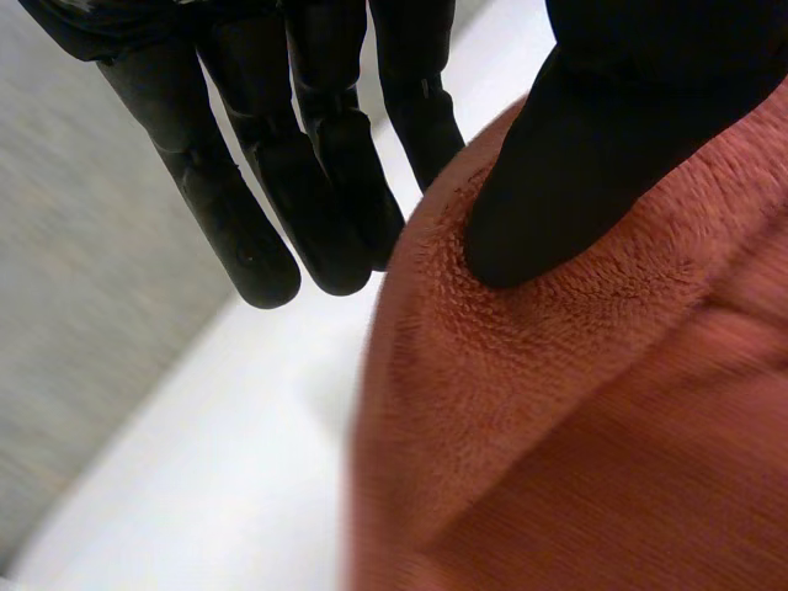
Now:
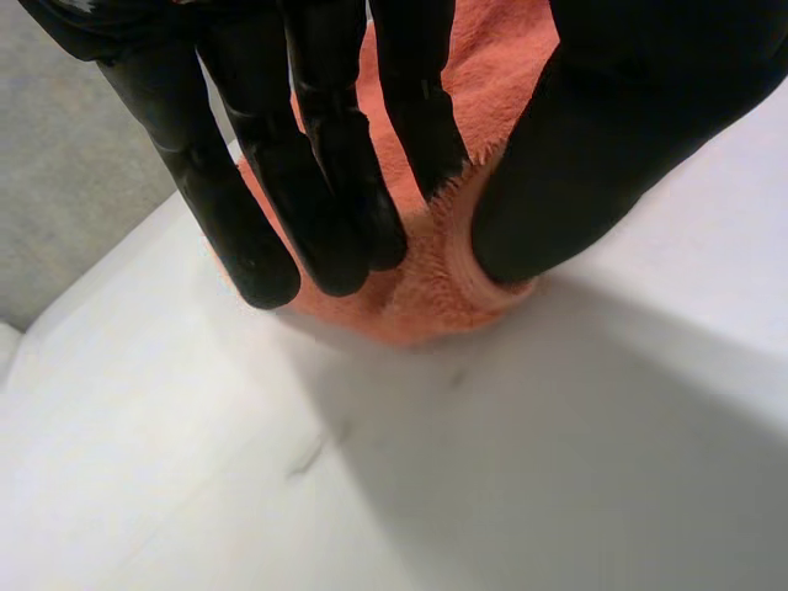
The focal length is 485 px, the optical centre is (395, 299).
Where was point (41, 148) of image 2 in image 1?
[20, 327]
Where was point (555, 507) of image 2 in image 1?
out of view
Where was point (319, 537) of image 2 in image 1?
out of view
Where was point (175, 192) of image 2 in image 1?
[191, 349]
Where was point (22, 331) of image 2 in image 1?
[2, 572]
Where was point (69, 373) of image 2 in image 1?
out of view
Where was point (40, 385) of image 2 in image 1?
out of view
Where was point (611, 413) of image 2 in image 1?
out of view
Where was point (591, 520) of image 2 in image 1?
out of view
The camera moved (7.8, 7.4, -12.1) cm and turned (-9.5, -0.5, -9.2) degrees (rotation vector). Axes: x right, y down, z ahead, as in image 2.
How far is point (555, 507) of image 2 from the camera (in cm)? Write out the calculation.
Same point in image 1: out of view, so can't triangulate
Depth by eye: about 14.1 cm
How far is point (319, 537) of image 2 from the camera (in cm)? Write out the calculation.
Same point in image 1: out of view, so can't triangulate
Depth by eye: about 17.3 cm
